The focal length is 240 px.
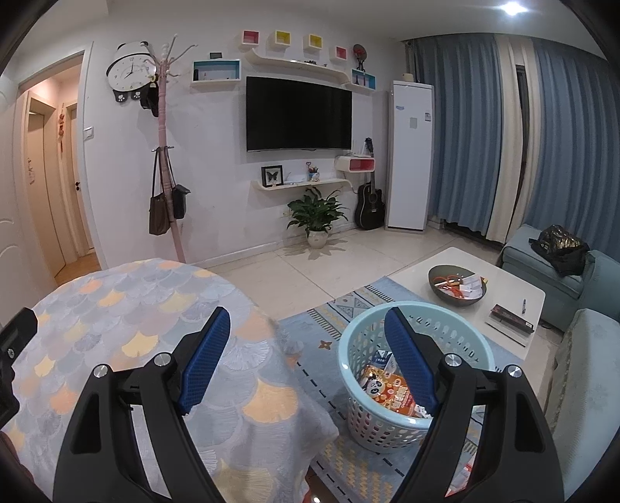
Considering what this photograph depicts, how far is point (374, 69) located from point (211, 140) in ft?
6.503

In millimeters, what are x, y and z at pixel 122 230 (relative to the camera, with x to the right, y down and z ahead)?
(-1399, -154, 1372)

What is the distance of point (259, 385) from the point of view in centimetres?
20.0

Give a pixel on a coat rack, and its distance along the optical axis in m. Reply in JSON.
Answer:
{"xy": [167, 163], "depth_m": 1.236}

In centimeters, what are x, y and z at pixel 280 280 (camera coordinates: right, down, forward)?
(-20.8, 21.1, 170.4)

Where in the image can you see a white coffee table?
[519,298]

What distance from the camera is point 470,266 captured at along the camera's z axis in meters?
1.036

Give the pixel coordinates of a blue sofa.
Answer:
(544,282)

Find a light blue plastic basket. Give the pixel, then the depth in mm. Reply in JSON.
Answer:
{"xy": [459, 341], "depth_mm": 366}

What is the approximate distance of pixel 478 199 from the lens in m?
2.080

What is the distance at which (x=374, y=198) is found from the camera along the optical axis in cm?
257.9

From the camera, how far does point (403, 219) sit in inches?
100.99

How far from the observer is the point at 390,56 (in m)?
2.085

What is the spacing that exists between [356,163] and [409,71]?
1.723 meters

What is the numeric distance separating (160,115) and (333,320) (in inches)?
59.54

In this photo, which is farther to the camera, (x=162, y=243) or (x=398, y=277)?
(x=162, y=243)

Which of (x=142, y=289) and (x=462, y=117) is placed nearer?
(x=142, y=289)

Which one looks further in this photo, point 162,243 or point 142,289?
point 162,243

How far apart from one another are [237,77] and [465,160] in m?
2.416

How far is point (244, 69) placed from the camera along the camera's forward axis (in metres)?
1.426

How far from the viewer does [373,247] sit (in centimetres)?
222.3
